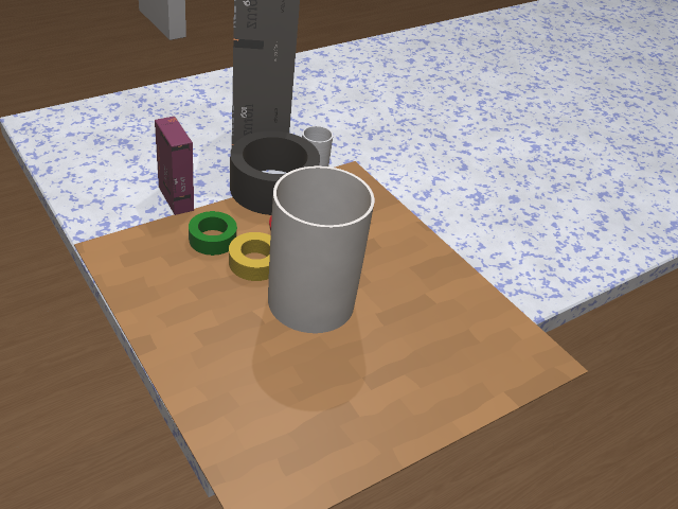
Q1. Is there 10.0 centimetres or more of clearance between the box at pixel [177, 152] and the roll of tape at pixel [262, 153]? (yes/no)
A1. no

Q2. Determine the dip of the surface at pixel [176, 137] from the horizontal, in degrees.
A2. 0°

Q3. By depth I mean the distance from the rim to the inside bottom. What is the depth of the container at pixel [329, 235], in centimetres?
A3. 12.6 centimetres

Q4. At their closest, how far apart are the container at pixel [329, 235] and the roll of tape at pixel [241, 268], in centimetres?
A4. 0.7 centimetres

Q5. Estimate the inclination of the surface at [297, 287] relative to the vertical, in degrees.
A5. 1°

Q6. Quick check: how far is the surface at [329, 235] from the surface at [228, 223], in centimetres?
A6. 19.9 centimetres

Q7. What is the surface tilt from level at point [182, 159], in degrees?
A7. 90°

